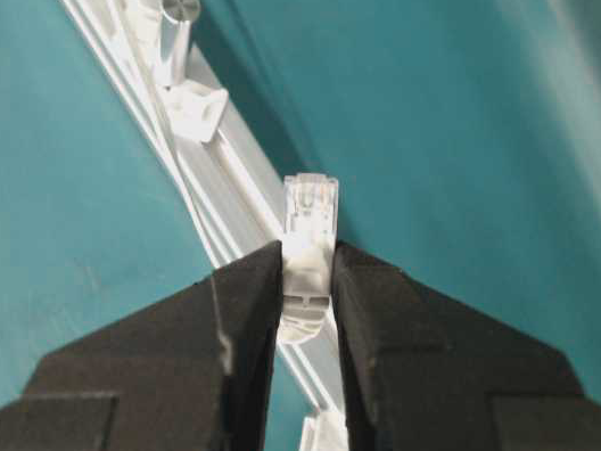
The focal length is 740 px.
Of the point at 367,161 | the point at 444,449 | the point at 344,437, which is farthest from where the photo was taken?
the point at 367,161

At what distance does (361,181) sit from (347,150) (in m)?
0.015

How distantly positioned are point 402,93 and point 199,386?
27.0cm

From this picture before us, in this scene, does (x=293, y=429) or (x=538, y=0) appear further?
(x=538, y=0)

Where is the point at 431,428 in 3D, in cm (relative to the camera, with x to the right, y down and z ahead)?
(1.3, 2.0, 7.3)

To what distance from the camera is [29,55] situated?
29.3 cm

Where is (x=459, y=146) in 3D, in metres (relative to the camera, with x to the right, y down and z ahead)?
(0.071, -0.036, 0.332)

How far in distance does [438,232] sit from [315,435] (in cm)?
10.6

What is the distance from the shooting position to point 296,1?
32.6 centimetres

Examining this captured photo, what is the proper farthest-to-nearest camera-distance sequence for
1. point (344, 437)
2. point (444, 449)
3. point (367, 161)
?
point (367, 161), point (344, 437), point (444, 449)

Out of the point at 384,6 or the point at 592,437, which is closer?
the point at 592,437

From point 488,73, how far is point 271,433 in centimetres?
19.0

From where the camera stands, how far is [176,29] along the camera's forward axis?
0.230 meters

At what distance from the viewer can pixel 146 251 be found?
0.287 metres

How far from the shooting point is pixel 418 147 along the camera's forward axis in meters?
0.327

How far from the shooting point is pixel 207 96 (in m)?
0.270

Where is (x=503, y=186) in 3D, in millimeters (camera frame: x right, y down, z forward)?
(92, -18, 334)

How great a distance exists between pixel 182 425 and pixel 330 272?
81 millimetres

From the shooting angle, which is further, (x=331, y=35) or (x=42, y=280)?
(x=331, y=35)

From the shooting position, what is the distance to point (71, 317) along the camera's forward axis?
27.6cm

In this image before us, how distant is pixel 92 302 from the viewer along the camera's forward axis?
0.914 ft

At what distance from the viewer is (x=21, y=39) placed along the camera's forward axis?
0.962 feet
